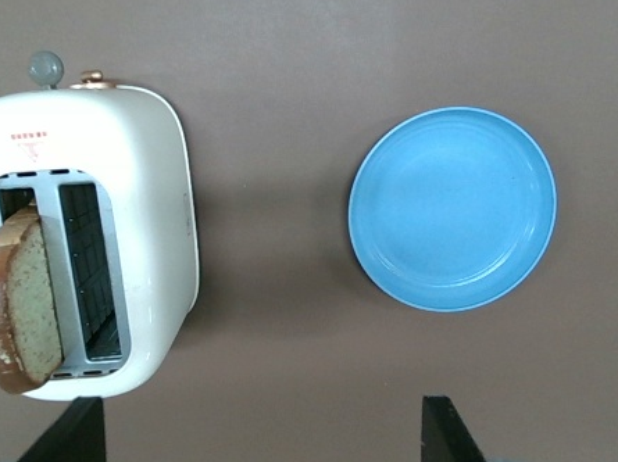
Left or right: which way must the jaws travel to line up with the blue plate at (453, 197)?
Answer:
right
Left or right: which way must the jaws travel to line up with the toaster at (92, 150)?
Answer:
left
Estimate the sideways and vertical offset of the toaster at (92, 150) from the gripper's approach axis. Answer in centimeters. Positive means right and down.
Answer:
-12.5, -8.1
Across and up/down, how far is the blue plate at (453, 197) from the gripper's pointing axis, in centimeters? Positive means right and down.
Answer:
16.0, -3.7
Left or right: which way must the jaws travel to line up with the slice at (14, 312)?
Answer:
left
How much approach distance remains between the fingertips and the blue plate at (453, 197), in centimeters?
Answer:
36.4
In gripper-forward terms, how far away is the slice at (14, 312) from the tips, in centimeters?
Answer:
15.2
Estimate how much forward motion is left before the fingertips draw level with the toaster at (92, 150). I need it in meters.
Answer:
0.194
